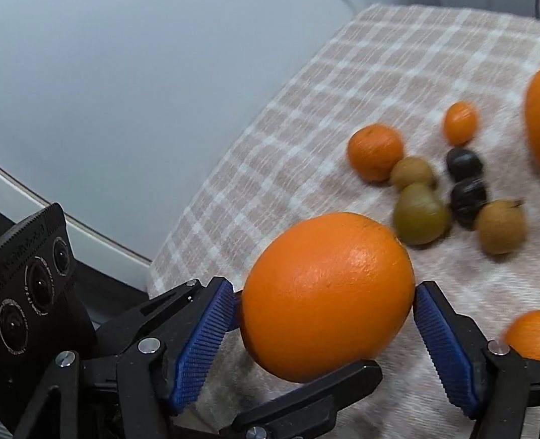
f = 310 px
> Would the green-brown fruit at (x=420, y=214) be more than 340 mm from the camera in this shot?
no
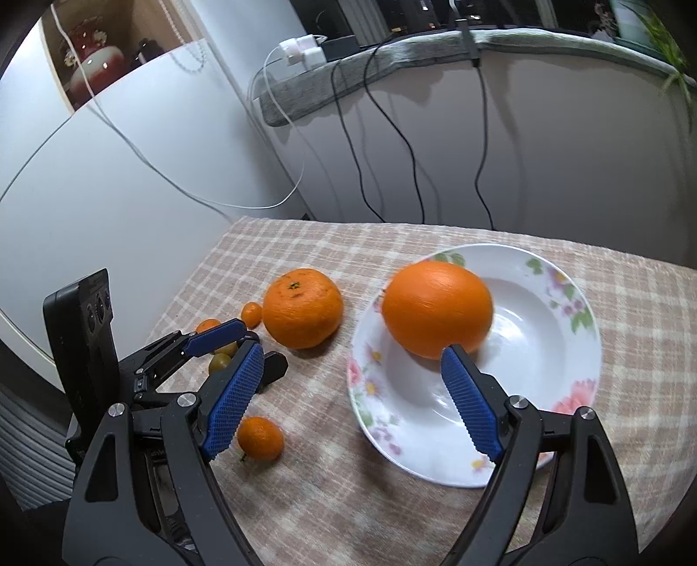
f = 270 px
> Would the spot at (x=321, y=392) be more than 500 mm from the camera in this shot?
no
